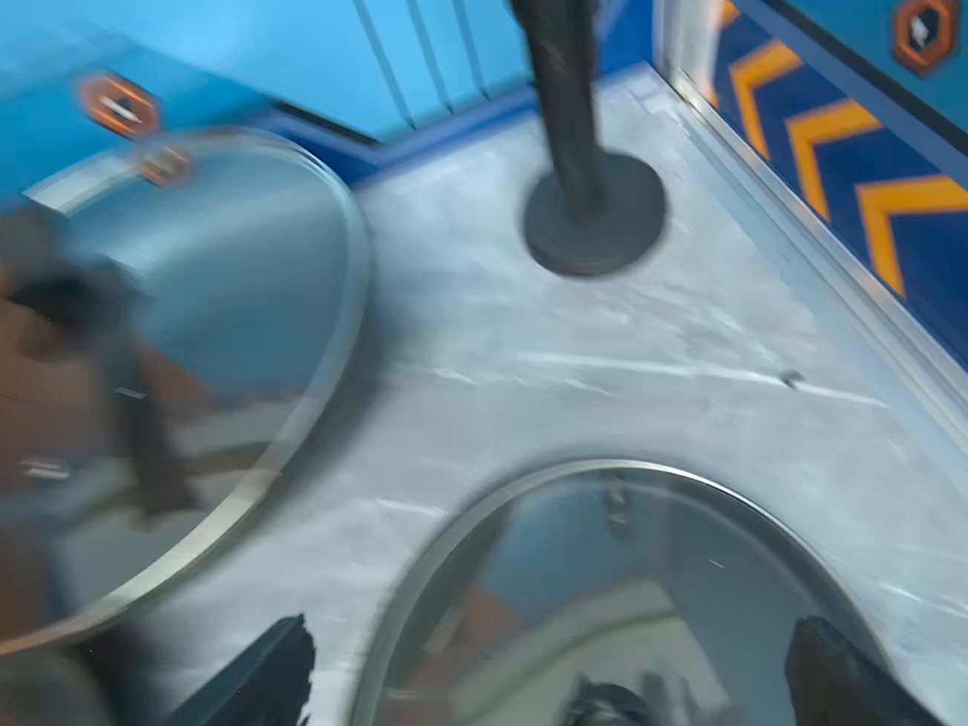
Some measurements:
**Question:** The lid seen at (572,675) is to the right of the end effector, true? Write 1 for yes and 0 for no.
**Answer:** 1

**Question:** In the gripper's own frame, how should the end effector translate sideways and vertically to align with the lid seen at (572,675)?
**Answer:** right 1.0cm, down 15.2cm

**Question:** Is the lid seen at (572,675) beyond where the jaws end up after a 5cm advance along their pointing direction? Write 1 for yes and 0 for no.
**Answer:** 1

